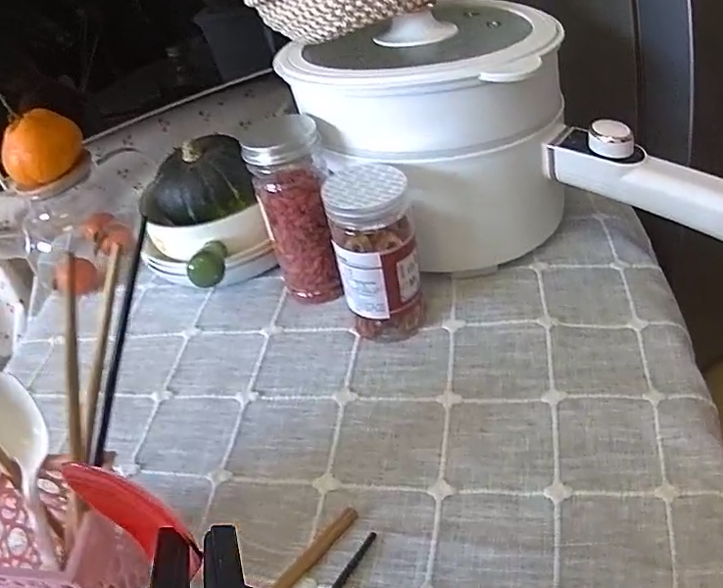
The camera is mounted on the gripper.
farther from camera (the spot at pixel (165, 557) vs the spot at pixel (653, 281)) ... The spot at pixel (653, 281)
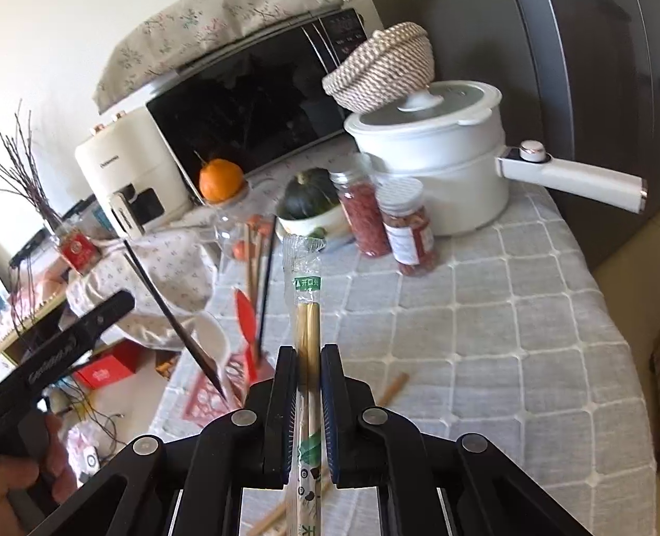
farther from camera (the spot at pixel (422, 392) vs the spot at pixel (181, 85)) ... The spot at pixel (181, 85)
